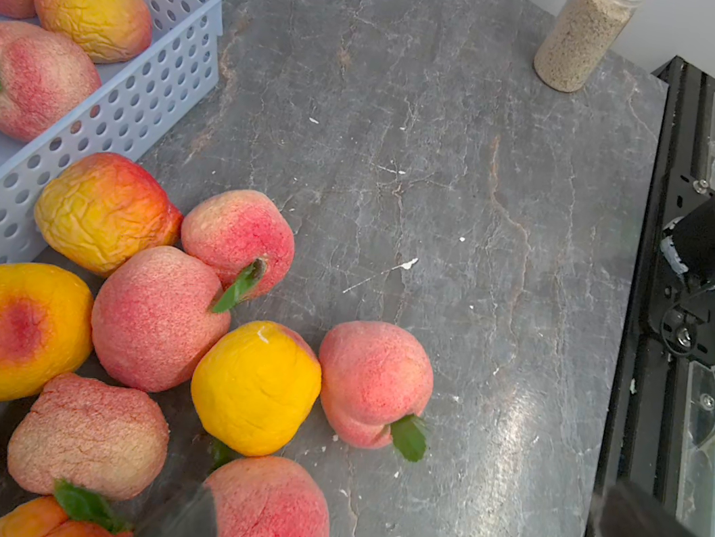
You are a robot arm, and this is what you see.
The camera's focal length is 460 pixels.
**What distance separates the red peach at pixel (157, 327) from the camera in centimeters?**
23.3

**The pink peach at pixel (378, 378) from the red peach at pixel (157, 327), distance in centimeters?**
11.7

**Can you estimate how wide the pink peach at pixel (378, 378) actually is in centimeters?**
6.3

